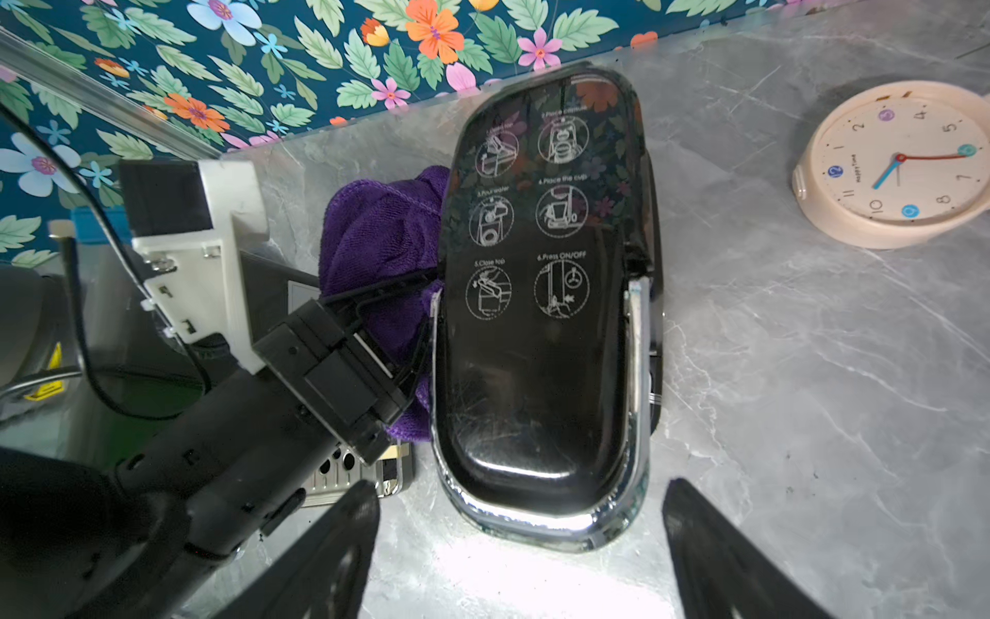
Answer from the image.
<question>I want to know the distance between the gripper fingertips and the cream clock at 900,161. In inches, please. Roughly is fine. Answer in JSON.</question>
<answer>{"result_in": 16}</answer>
